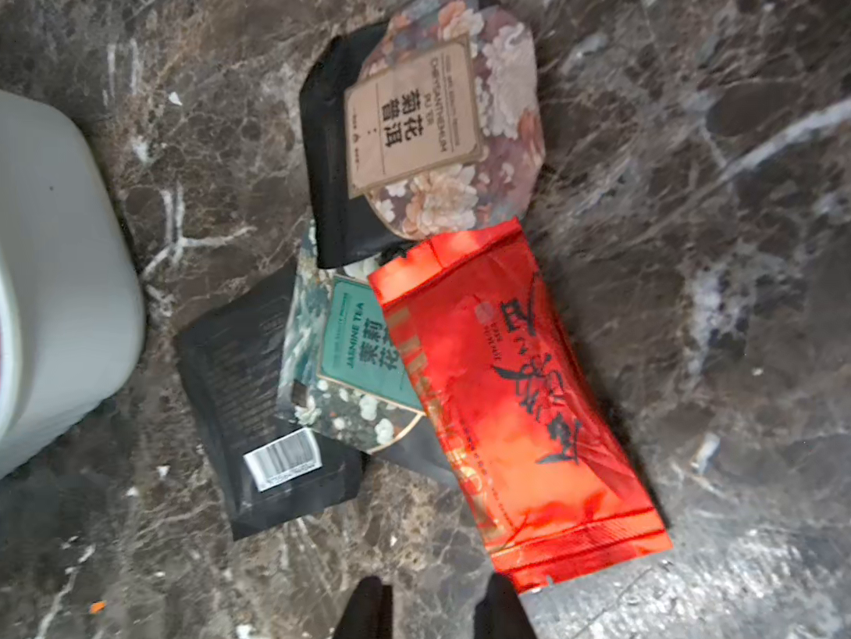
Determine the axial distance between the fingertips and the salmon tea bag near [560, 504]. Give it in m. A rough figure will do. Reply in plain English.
Still 0.05 metres.
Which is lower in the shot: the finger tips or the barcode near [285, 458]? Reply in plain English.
The finger tips are lower in the shot.
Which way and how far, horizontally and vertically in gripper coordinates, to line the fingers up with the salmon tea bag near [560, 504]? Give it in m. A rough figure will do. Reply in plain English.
You'd move 0.04 metres to the right and 0.04 metres down.
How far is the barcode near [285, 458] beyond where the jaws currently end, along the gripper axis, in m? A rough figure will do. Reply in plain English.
About 0.10 metres.
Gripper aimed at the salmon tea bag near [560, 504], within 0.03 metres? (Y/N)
N
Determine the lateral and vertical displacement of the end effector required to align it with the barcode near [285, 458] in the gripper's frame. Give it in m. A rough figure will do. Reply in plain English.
The alignment correction needed for the barcode near [285, 458] in the gripper frame is 0.06 metres to the left and 0.07 metres down.
